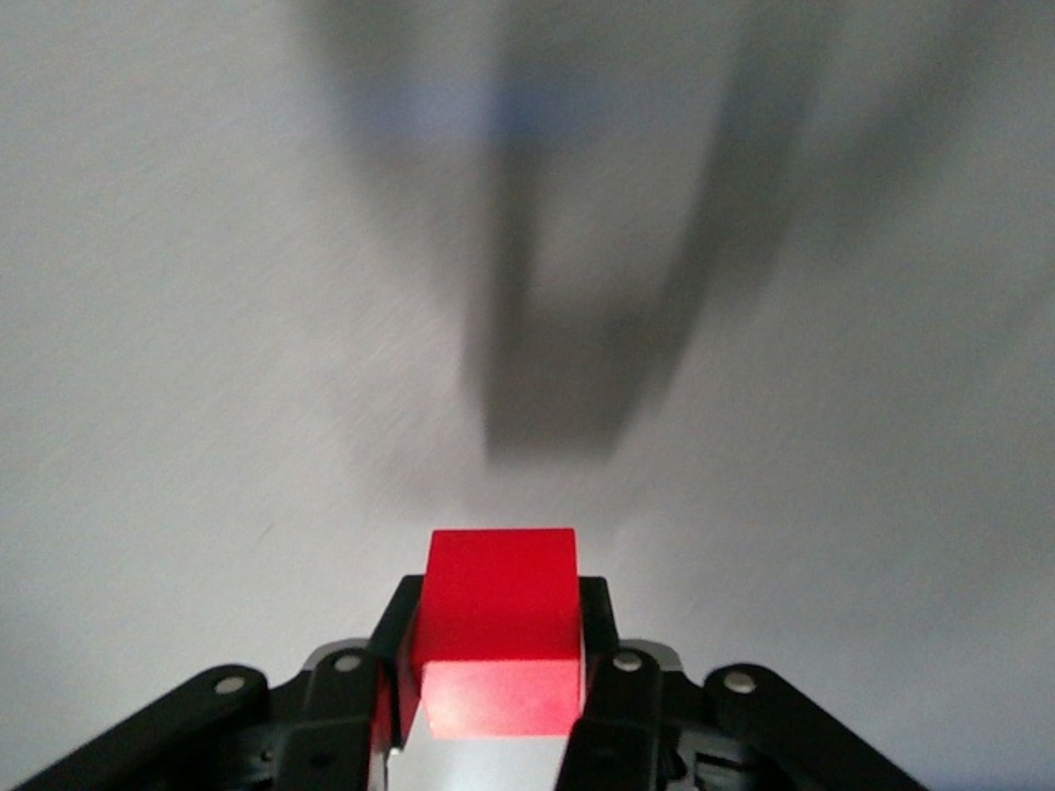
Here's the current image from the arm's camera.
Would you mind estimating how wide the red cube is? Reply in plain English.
Edge to edge, the red cube spans 3.4 centimeters.
